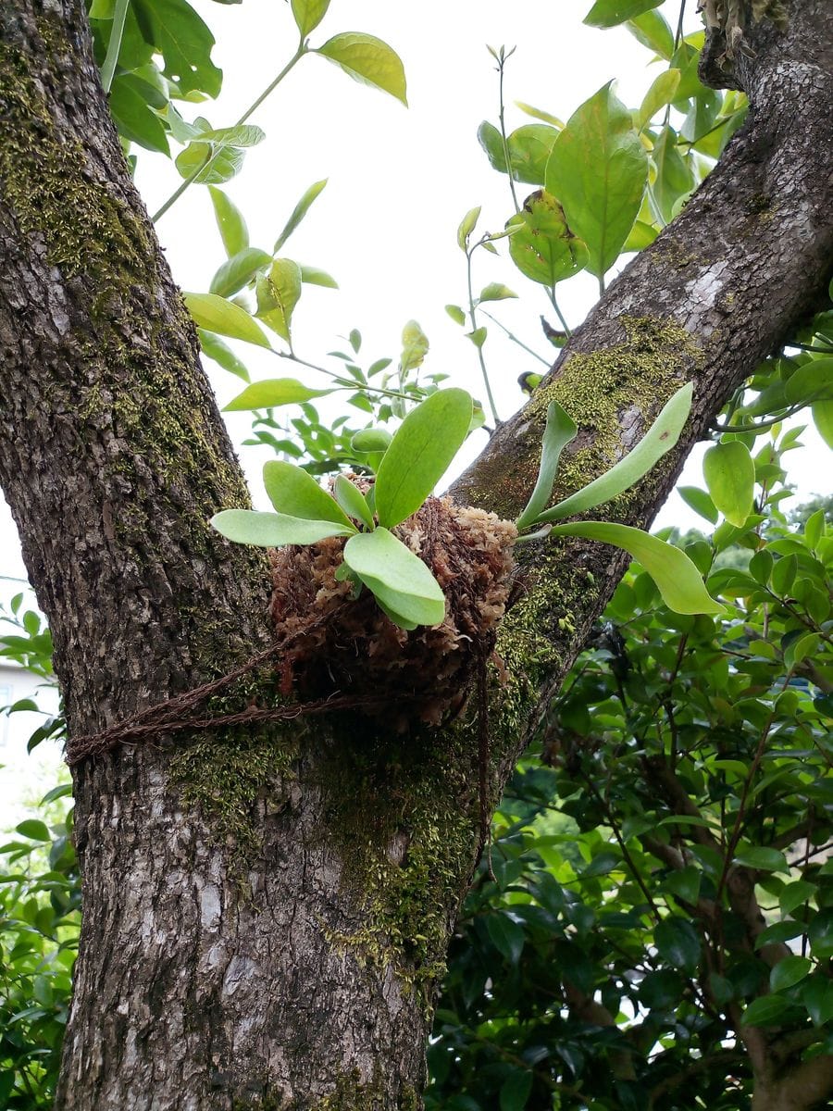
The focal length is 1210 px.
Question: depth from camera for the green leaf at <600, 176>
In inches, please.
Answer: 31.6 in.

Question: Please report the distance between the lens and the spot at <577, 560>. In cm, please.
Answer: 73.5 cm.

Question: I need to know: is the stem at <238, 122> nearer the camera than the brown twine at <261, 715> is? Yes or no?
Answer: No.

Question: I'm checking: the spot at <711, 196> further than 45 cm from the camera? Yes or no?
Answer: Yes.

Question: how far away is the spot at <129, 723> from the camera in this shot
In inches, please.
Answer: 23.7 in.

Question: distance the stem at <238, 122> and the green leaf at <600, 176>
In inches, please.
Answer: 9.6 in.

